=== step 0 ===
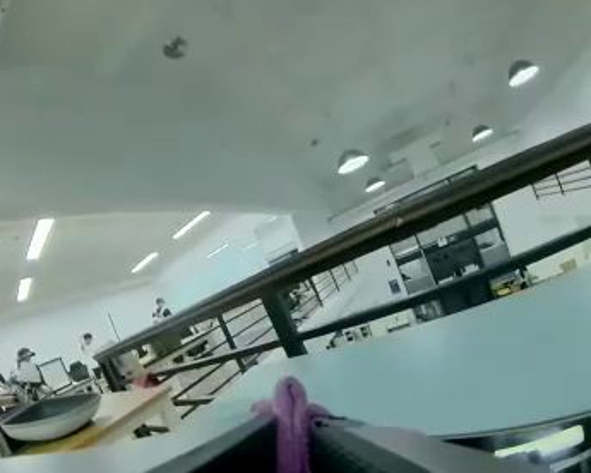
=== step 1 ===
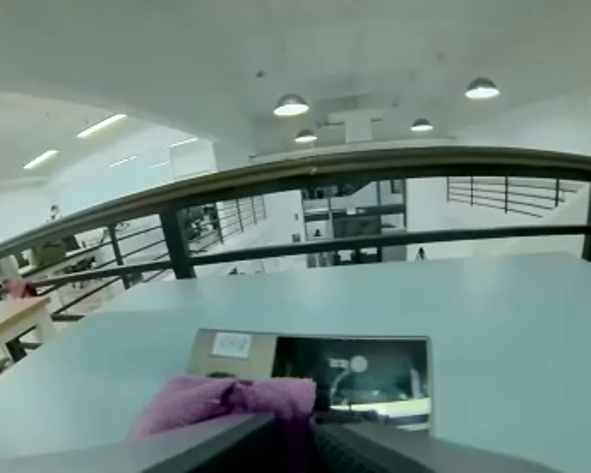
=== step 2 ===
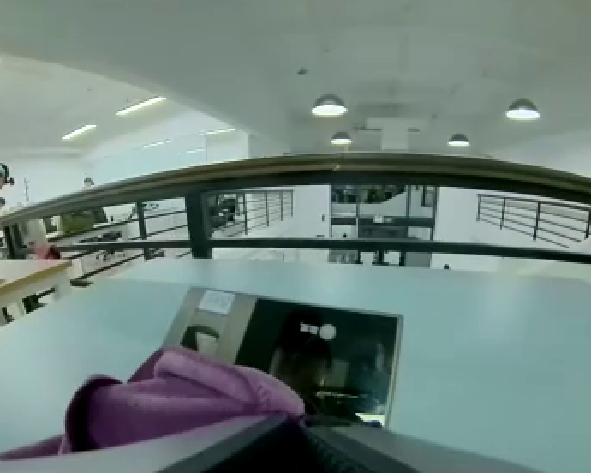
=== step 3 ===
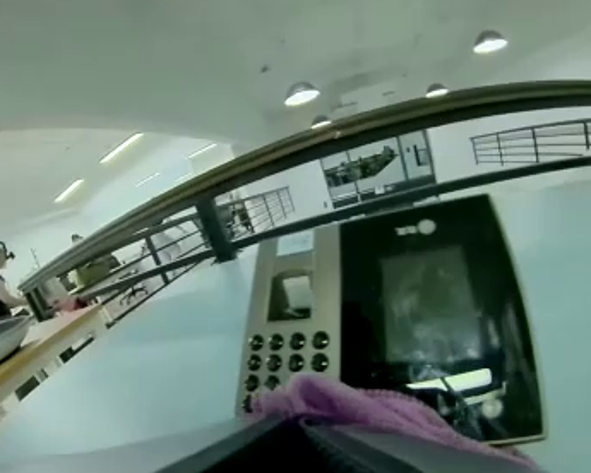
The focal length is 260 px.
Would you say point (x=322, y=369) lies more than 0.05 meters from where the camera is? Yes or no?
Yes
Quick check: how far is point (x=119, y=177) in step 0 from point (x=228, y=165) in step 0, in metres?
1.55
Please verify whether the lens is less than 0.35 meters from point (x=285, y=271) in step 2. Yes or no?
No
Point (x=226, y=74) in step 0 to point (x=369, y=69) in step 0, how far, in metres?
1.93
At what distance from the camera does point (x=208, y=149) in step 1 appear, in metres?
4.95
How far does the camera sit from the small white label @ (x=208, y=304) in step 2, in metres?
0.17
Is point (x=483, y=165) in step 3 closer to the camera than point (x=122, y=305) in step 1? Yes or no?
No
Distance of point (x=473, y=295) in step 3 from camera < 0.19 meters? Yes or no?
Yes
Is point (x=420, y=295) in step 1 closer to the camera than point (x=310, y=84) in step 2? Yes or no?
Yes
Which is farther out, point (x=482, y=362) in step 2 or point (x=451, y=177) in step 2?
point (x=451, y=177) in step 2
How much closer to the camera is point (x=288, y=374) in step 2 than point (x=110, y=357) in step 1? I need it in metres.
0.18
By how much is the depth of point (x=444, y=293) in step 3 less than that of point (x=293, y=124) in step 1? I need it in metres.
5.72
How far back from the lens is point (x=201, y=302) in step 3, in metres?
0.45
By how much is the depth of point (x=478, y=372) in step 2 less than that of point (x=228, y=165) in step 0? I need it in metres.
3.30
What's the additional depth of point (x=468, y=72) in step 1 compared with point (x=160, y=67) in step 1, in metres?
1.07
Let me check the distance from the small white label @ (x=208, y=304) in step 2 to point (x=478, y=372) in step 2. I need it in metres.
0.27
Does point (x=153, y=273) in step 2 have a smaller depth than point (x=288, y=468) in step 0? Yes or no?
No
